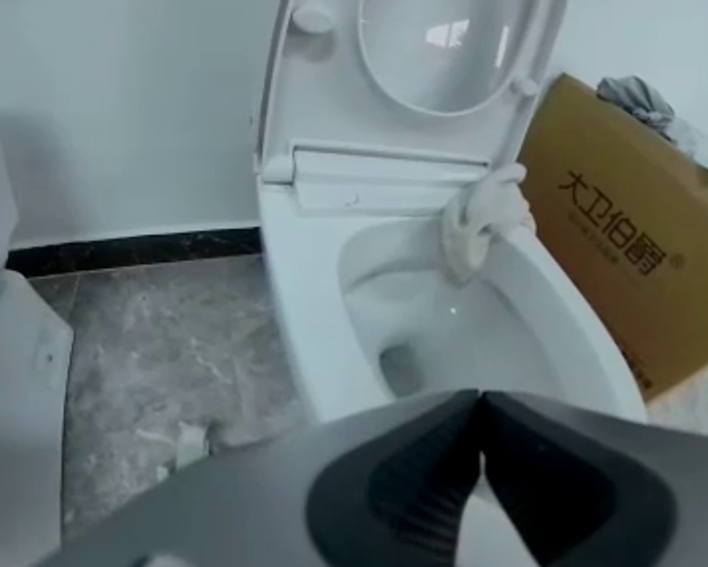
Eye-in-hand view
Looking at point x=468, y=253 and point x=269, y=410, what sits nearer the lens is point x=468, y=253.
Looking at point x=362, y=72 and point x=492, y=351, what sits nearer the lens is point x=362, y=72.
Looking at point x=436, y=309 and point x=597, y=347, what sits nearer the lens is point x=597, y=347.
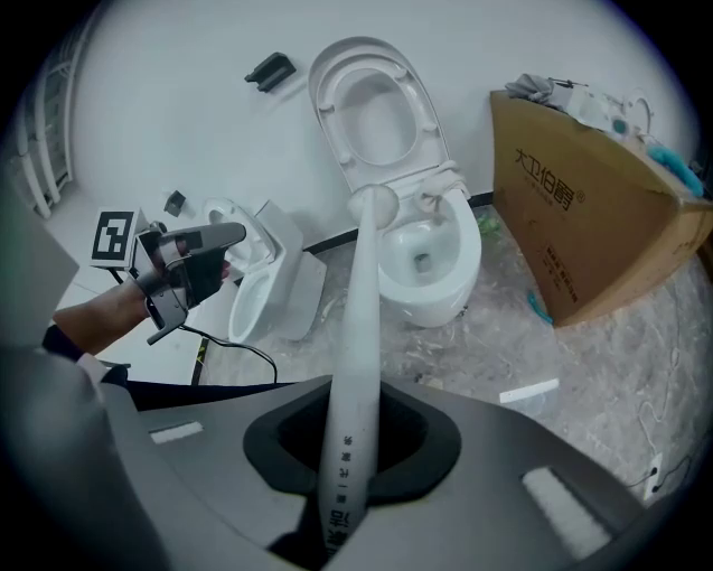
Looking at point x=231, y=215 and point x=212, y=258, what sits nearer the lens is point x=212, y=258.
Looking at point x=416, y=241 and point x=294, y=363, what sits nearer the lens is point x=416, y=241.
Looking at point x=430, y=228 and point x=251, y=380, what sits nearer the lens is point x=430, y=228.
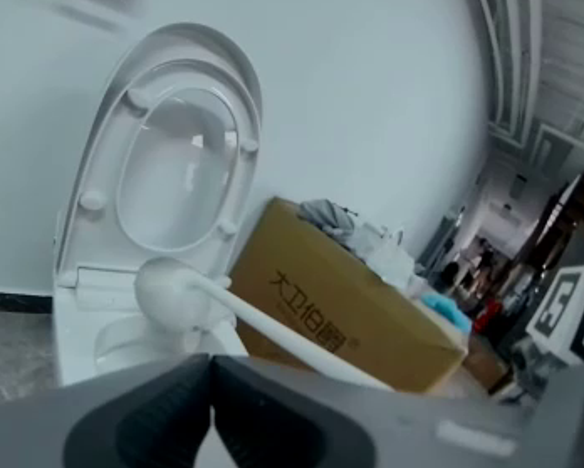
Looking at point x=232, y=314 and point x=417, y=190, what sits nearer the lens is point x=232, y=314.
Looking at point x=31, y=264 and point x=299, y=176, what sits nearer the lens is point x=31, y=264.
Looking at point x=343, y=44 and point x=170, y=153, what sits nearer the lens is point x=170, y=153.
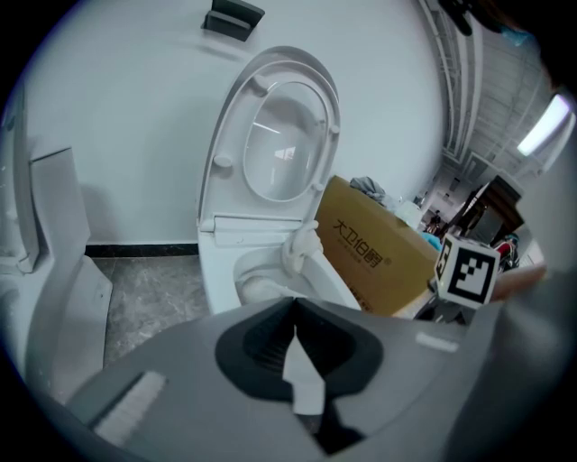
Looking at point x=325, y=157 and point x=326, y=193, what sits nearer the lens is point x=325, y=157.
Looking at point x=224, y=253 and point x=409, y=226, what sits nearer the lens is point x=224, y=253.
Looking at point x=201, y=184 and point x=296, y=254, what sits nearer the lens is point x=201, y=184.
